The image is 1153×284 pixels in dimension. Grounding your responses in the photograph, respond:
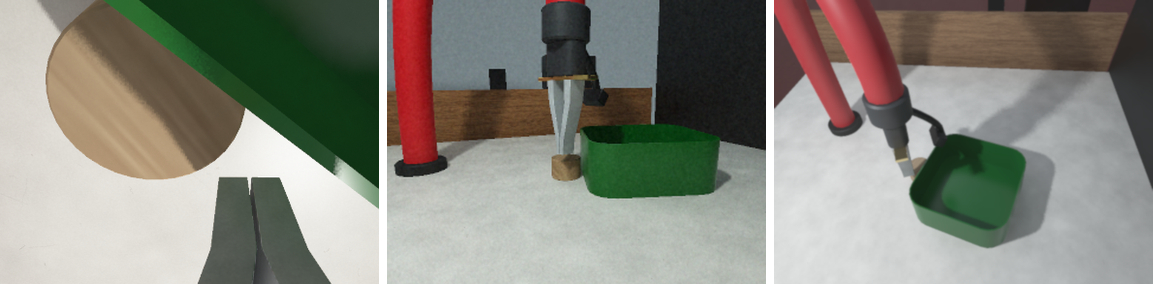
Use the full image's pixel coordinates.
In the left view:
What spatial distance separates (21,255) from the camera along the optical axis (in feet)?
0.617

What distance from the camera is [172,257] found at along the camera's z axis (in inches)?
7.24

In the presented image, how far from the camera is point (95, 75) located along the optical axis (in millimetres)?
97

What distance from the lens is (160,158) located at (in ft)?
0.359

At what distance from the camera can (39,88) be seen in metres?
0.140

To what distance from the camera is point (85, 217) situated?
6.79 inches

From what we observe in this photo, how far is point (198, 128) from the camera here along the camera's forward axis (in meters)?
0.104

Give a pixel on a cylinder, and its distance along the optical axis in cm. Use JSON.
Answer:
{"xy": [135, 100], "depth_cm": 10.0}

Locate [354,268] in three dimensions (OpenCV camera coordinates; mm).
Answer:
(81, 62, 182)

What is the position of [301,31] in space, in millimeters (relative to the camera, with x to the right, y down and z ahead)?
(35, -35, 120)

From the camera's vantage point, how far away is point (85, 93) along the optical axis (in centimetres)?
10.0
